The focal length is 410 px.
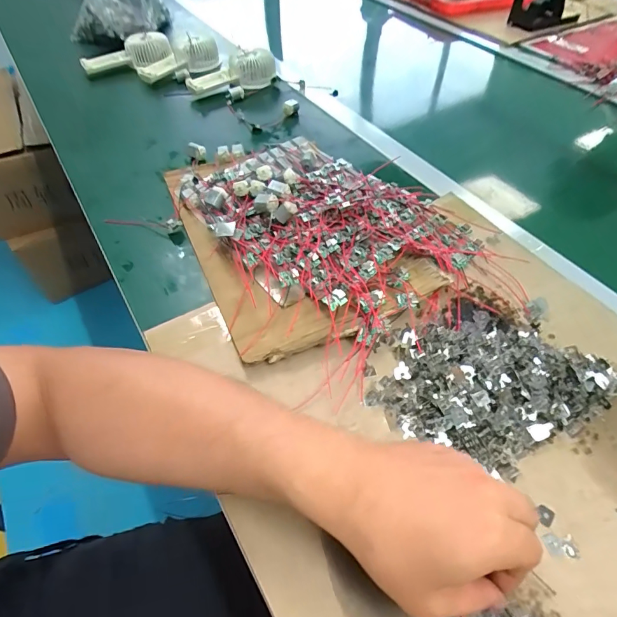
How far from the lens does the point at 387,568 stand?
223 millimetres

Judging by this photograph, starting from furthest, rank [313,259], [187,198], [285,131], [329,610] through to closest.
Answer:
[285,131], [187,198], [313,259], [329,610]

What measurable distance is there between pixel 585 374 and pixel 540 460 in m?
0.089

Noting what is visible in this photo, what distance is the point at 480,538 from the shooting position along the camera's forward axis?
0.700 ft

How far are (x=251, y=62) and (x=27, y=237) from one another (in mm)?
925

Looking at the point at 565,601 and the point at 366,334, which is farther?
the point at 366,334

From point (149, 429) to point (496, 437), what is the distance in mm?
261

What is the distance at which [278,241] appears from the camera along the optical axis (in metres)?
0.436

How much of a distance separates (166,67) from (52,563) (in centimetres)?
77.1

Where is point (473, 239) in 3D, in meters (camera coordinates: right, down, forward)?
(0.189, -0.079, 0.472)

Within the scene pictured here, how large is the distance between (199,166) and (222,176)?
2.48 inches

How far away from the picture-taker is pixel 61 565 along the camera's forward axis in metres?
0.440

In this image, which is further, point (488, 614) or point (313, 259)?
point (313, 259)

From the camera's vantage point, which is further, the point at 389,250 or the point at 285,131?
the point at 285,131

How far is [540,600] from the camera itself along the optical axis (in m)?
0.266

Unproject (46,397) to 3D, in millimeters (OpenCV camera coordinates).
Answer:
(-186, 63, 292)

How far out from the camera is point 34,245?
4.302 feet

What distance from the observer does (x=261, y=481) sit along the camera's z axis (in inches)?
9.78

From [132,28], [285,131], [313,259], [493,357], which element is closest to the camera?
[493,357]

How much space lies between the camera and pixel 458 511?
221 mm

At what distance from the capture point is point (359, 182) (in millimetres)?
510

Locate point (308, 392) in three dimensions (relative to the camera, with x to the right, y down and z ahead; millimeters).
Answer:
(0, 74, 359)

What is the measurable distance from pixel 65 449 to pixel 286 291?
227 mm
